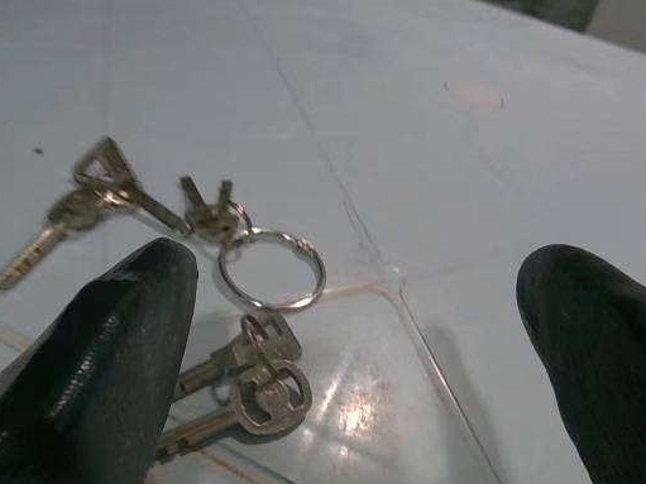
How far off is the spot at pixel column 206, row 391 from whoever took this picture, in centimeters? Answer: 15.6cm.
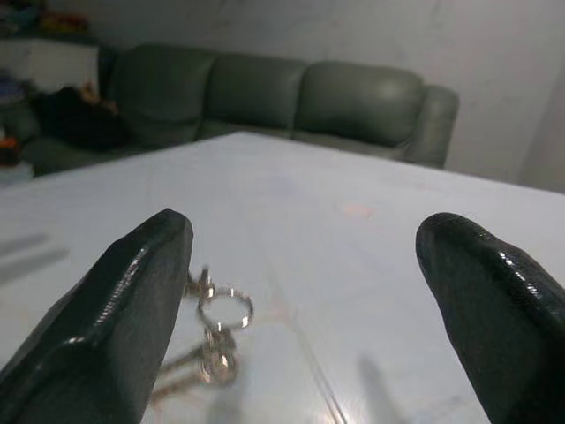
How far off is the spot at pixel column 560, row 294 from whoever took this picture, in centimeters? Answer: 6.3cm.
